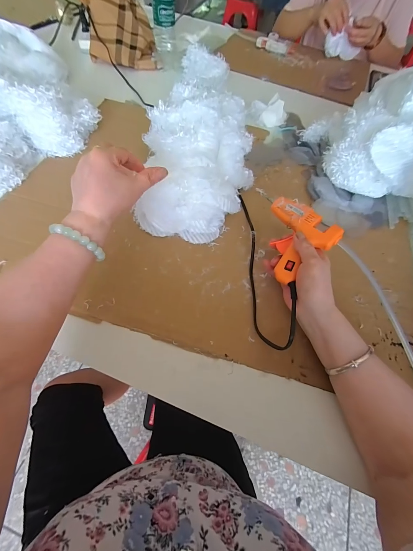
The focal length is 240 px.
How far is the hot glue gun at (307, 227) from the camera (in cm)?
35.4
